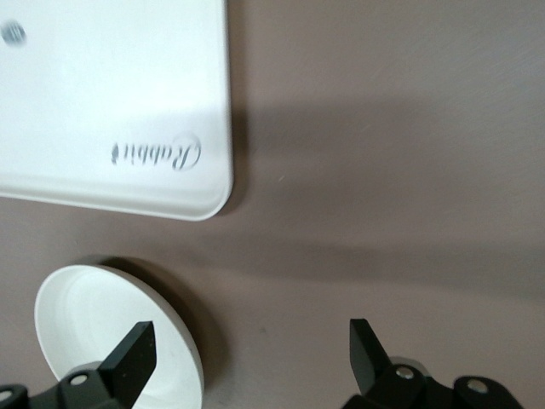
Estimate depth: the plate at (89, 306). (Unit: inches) roughly 13.4 inches
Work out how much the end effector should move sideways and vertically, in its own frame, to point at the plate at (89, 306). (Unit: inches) left 7.1 inches / down 2.6 inches
